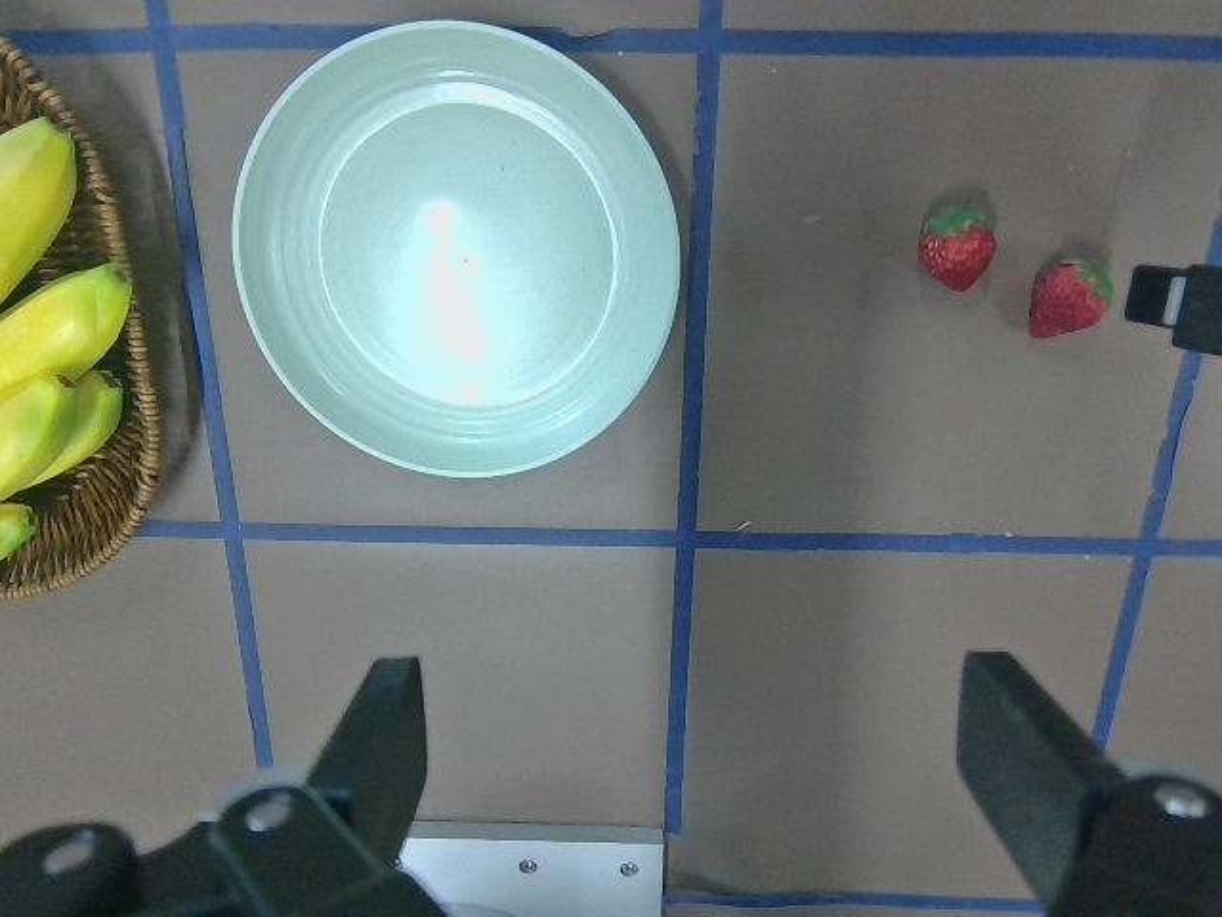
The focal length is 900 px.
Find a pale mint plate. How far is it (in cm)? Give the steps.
Position in the image: (455, 234)
Edge pixels: (292, 85), (619, 412)
Size in pixels = sqrt((619 - 292)**2 + (412 - 85)**2) = 462 px
Actual size ~ 19.6 cm
Distance = focal length * actual size / size in pixels = 900 * 19.6 / 462 = 38.2 cm
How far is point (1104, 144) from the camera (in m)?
0.396
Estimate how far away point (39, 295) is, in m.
0.366
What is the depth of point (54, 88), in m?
0.396
